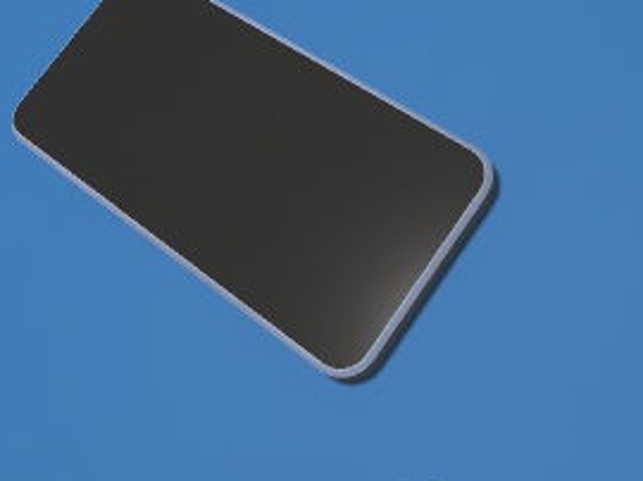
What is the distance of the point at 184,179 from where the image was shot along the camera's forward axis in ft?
0.92

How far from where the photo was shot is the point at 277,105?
10.86 inches

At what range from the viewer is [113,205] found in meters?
0.28

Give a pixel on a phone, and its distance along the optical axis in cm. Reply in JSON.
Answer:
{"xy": [258, 167], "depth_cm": 27.2}

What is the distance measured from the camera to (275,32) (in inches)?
11.58
